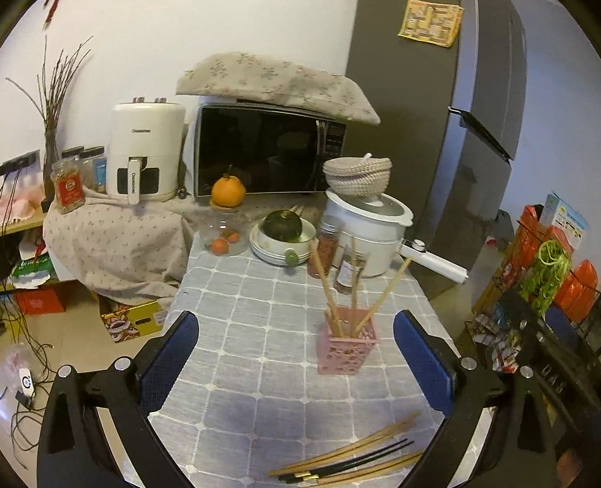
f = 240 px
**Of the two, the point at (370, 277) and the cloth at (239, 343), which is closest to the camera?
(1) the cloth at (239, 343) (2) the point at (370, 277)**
1

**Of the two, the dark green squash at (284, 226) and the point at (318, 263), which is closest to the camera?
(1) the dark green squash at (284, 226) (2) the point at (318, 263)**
2

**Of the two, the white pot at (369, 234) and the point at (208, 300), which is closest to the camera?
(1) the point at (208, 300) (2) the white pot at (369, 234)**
1

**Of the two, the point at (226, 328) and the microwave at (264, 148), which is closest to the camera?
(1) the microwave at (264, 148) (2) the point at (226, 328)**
2

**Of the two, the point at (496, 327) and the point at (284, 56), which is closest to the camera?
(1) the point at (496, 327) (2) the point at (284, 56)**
1

